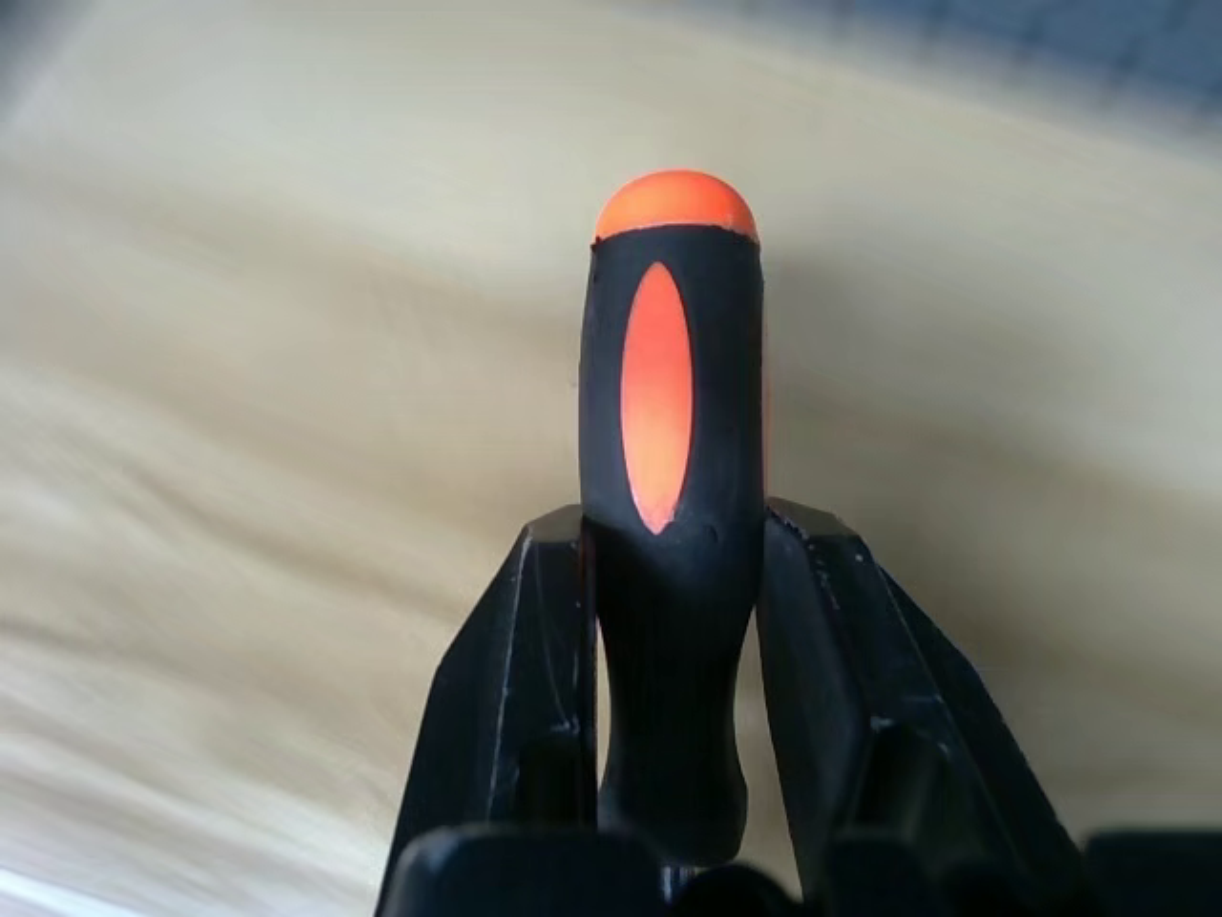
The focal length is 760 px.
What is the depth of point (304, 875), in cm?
13.7
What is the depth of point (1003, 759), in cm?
6.3
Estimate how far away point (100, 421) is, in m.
0.16
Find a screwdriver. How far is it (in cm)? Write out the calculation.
Pixel: (669, 478)
Endpoints: (672, 170), (672, 864)
Size in pixels = 864 − 170 = 694 px
Actual size ≈ 8.9 cm
Depth = focal length × actual size ÷ size in pixels = 760 × 8.9 ÷ 694 = 9.7 cm
